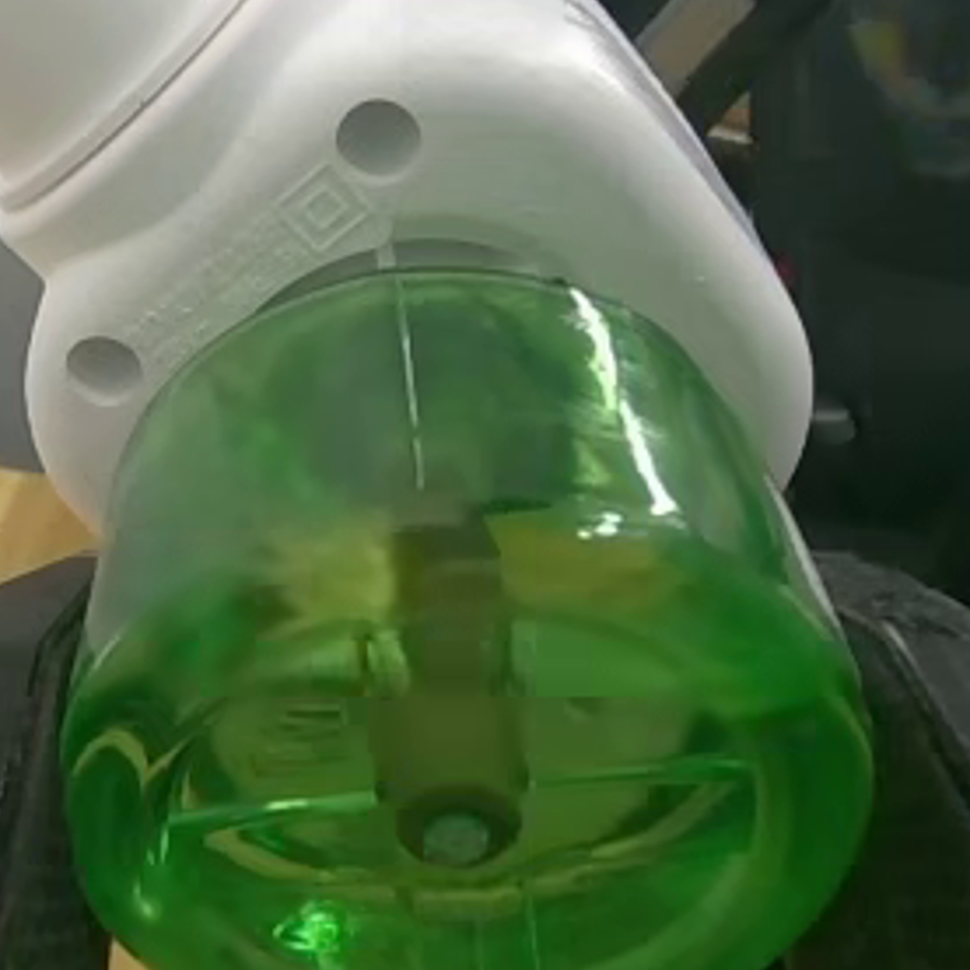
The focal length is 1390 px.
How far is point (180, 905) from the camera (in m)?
0.071
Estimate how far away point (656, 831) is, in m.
0.071
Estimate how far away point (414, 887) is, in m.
0.073
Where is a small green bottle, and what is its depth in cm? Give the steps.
Location: (470, 751)
Edge pixels: (82, 665), (849, 665)
Size in the image = 849 - 82 = 767 px
Physical size ~ 3.8 cm
Depth = focal length * physical size / size in the image = 1390 * 3.8 / 767 = 6.9 cm
